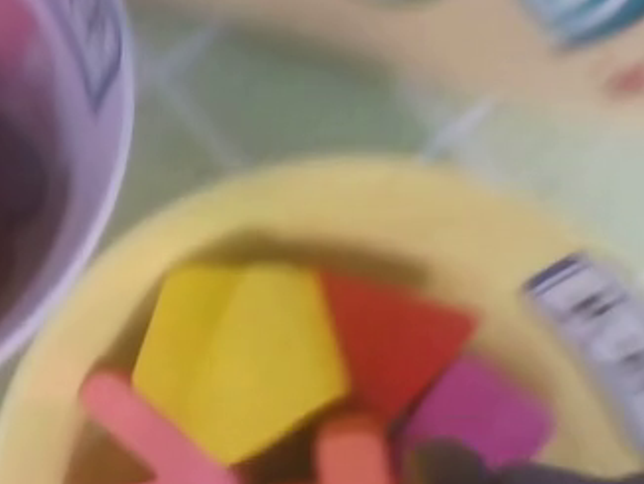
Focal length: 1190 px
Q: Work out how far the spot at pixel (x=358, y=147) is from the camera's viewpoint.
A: About 0.261m
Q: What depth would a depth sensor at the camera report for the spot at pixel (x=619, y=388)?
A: About 0.224m
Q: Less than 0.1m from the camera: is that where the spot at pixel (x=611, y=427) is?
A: No
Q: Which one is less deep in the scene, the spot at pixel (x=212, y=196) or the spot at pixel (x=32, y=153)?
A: The spot at pixel (x=212, y=196)
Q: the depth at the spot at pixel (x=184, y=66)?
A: About 0.261m
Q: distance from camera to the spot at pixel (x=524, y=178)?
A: About 0.265m
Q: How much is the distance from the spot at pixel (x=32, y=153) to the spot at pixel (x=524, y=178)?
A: About 0.105m
